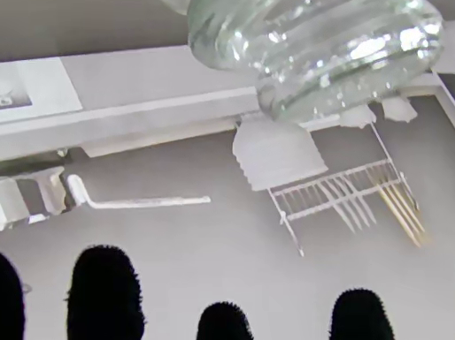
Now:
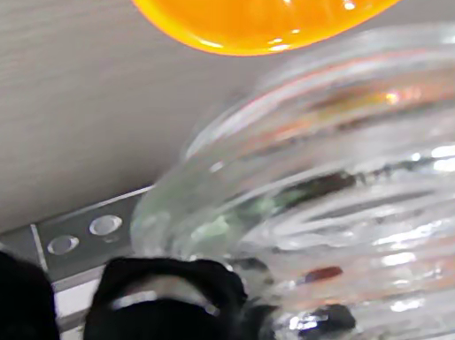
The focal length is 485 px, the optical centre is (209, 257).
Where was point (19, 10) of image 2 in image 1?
out of view
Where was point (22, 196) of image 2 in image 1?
out of view
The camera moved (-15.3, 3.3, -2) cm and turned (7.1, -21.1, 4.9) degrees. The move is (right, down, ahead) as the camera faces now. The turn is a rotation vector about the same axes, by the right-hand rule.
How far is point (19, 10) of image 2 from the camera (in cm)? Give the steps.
Same point in image 1: out of view, so can't triangulate
Depth ≈ 22.7 cm
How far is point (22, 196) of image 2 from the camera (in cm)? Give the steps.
Same point in image 1: out of view, so can't triangulate
Depth ≈ 39.6 cm
